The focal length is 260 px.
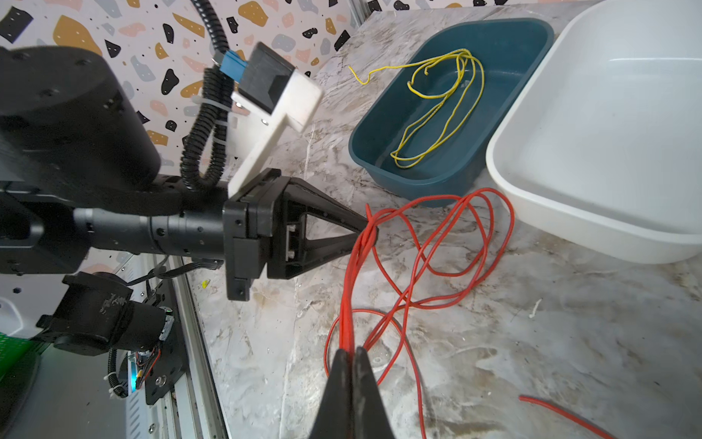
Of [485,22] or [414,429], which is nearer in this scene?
[414,429]

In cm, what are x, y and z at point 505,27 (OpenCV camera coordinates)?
(19.3, -22.5, 31.7)

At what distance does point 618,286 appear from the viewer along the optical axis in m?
0.204

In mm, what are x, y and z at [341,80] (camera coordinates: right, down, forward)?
(-21, -290, 565)

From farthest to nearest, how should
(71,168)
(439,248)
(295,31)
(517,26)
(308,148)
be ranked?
(295,31) → (308,148) → (517,26) → (439,248) → (71,168)

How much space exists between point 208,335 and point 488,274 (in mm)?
384

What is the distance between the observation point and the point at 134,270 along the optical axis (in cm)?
57.7

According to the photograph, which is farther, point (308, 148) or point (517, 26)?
point (308, 148)

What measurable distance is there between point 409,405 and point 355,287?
120 millimetres

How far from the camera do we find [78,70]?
128mm

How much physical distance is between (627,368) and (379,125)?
0.327m

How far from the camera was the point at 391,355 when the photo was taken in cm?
25.6

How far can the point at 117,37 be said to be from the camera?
472 millimetres

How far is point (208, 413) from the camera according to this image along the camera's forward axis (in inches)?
12.64

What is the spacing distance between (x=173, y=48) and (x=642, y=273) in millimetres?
766

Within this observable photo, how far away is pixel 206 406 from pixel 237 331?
0.278 ft

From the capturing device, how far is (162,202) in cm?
16.3

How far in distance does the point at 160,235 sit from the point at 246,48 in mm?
580

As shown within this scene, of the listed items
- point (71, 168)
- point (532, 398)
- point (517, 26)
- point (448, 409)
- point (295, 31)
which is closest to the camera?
point (71, 168)

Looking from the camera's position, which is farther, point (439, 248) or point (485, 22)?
point (485, 22)

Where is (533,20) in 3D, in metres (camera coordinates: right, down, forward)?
(0.209, -0.214, 0.291)

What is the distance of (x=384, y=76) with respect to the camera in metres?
0.496

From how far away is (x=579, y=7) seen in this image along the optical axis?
36.1 cm
